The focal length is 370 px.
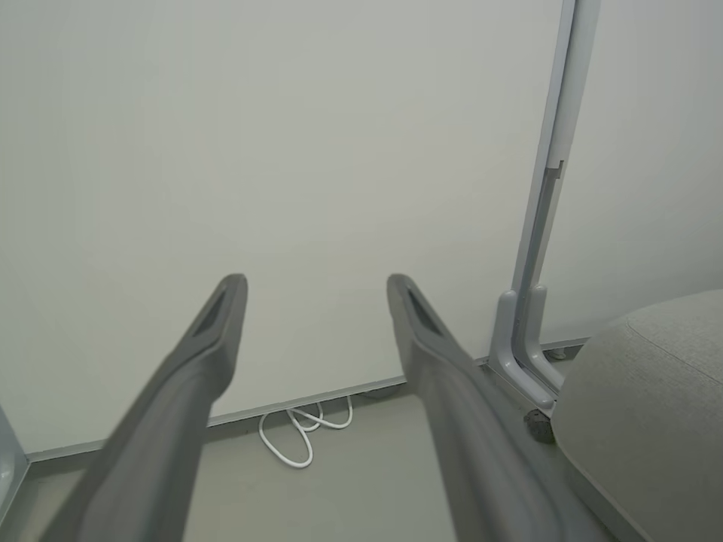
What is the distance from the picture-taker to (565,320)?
90.6 cm

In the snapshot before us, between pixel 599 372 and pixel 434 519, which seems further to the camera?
pixel 434 519

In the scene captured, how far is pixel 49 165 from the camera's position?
424 mm

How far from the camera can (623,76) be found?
68.4cm

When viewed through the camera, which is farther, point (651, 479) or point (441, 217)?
point (441, 217)

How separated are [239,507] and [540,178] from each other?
78.9 cm

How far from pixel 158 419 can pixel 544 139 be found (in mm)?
762

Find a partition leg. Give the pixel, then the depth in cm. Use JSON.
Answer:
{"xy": [523, 338], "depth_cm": 85.9}

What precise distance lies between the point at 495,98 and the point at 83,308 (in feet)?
2.38

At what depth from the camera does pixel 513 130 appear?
0.65m

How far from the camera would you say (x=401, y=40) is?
0.52m

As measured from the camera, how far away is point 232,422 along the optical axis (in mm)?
750

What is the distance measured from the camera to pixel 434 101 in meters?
0.57

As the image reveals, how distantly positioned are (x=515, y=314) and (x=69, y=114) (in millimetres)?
878

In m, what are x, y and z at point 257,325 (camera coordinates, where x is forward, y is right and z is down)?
(0.620, -0.178, 0.094)

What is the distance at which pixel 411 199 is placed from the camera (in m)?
0.63

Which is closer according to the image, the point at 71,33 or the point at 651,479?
the point at 71,33

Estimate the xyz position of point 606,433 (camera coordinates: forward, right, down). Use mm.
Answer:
(510, 323, 215)
